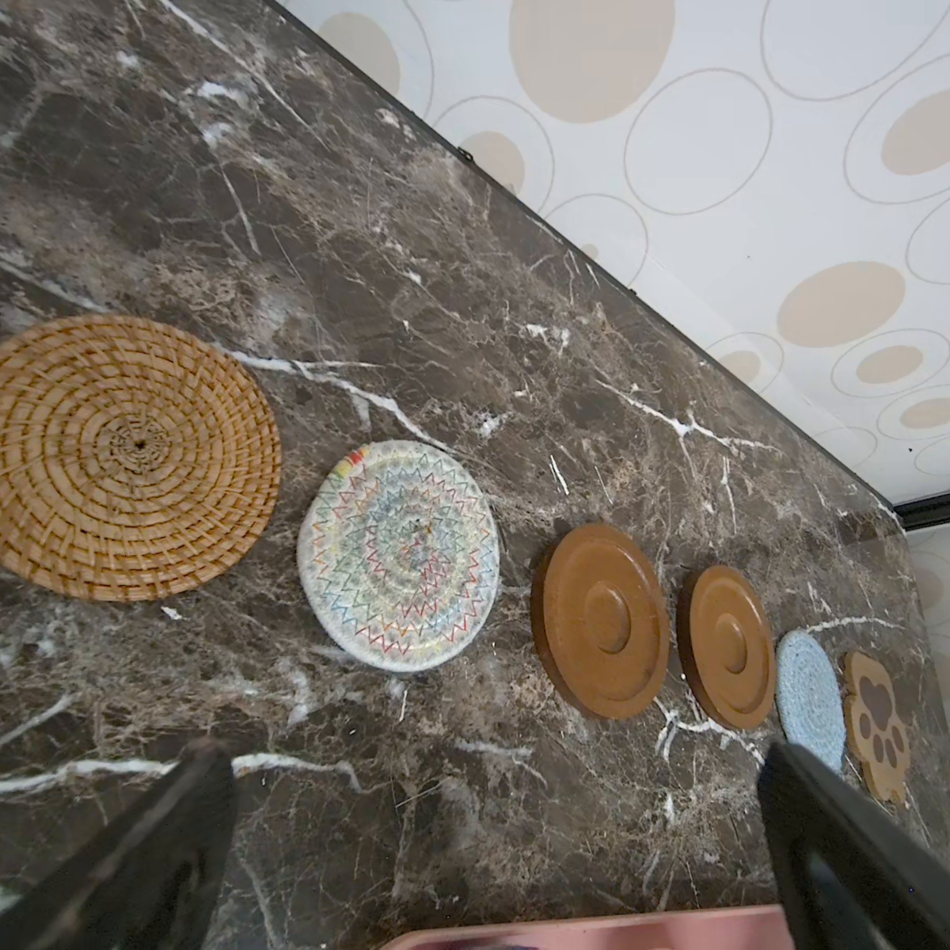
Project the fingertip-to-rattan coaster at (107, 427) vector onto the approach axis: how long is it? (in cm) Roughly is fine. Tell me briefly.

13 cm ahead.

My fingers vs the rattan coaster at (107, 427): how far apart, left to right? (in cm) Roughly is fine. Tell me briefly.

Estimate: 15 cm to the left.

